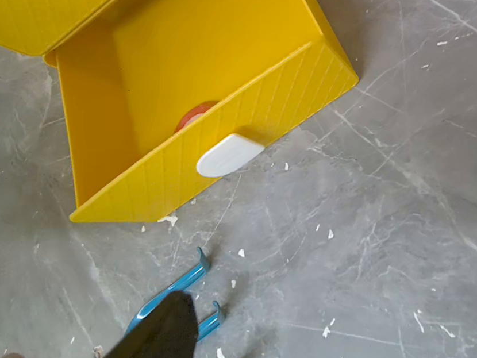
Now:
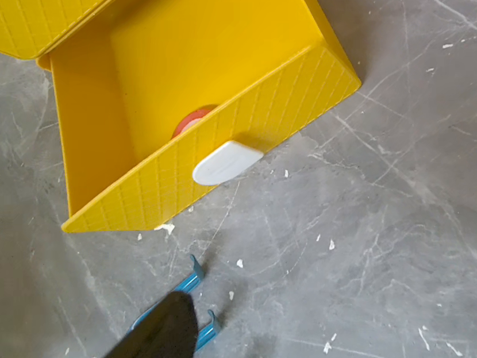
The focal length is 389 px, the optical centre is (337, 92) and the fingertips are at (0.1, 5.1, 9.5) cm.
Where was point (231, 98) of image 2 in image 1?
[233, 93]
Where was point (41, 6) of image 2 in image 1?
[48, 4]
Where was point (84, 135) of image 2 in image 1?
[90, 129]
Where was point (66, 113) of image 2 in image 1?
[72, 108]
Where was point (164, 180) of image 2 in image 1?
[169, 173]
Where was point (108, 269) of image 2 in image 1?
[113, 260]
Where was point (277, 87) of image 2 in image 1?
[278, 82]
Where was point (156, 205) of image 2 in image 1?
[160, 197]
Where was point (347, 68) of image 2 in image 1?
[345, 64]
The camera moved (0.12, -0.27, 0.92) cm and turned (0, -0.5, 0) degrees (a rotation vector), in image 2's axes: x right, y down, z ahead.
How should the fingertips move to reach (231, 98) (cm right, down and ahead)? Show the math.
Same point in image 1: (233, 93)
Lens distortion: small
Without the rotation = (233, 93) rotated by (0, 0.5, 0) degrees = (237, 93)
Shift in x = 237 - 231 = 6 px, too small to triangulate
Estimated depth ≈ 20.2 cm
Right of the camera = (x - centre x) · depth / focal length = (231 - 337) · 20.2 / 389 = -5.5 cm
Down from the camera = (y - centre y) · depth / focal length = (98 - 92) · 20.2 / 389 = 0.3 cm
From the fingertips = (right, down, depth) - fingertips = (-5.5, 0.3, 20.2) - (0.1, 5.1, 9.5) = (-5.6, -4.8, 10.7) cm
Between the fingers? no
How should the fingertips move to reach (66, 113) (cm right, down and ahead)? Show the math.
Same point in image 1: (72, 108)
Lens distortion: small
Without the rotation = (72, 108) rotated by (0, 0.5, 0) degrees = (77, 108)
Shift in x = 77 - 66 = 11 px
Pixels from centre = 77 - 337 = -260 px
Depth = (focal length · move right - pixels from centre · move ahead) / shift = (389 · 0.12 - (-260) · 0.92) / 11 = (46.68 - (-239.2)) / 11 = 285.88 / 11 = 26.0 cm
Right of the camera ≈ -18.3 cm
Down from the camera ≈ 1.3 cm
From the fingertips = (right, down, depth) - fingertips = (-18.3, 1.3, 26.0) - (0.1, 5.1, 9.5) = (-18.4, -3.8, 16.5) cm
Between the fingers? no
